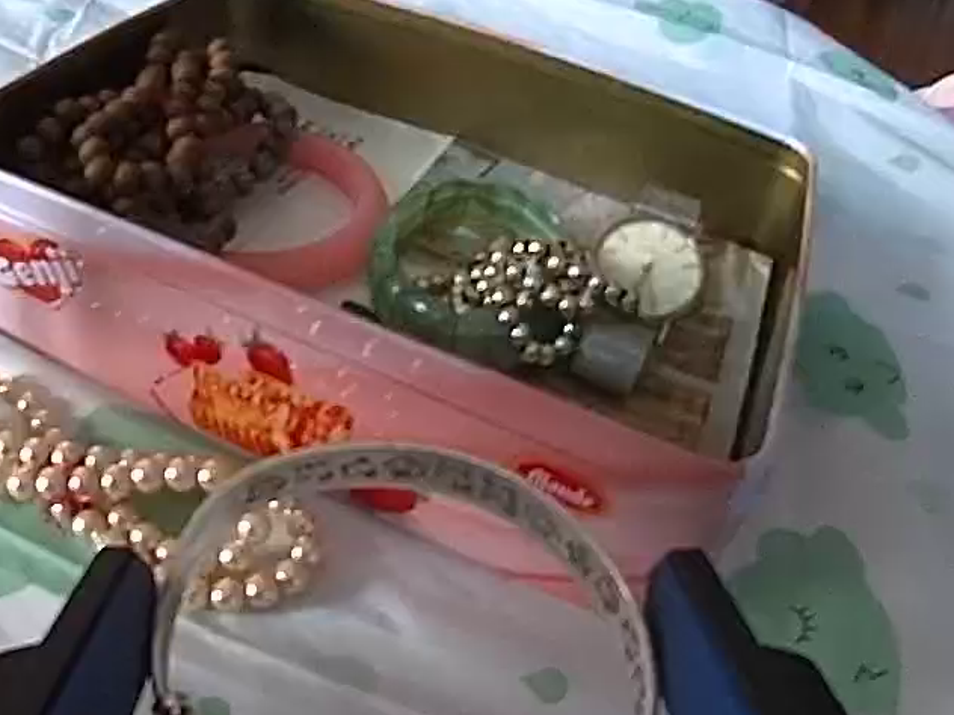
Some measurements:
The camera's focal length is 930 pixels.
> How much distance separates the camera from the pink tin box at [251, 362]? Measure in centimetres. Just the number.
18
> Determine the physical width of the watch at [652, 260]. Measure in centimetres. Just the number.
3
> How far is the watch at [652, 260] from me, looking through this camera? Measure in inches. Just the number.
9
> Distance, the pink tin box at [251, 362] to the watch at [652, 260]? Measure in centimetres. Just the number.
11
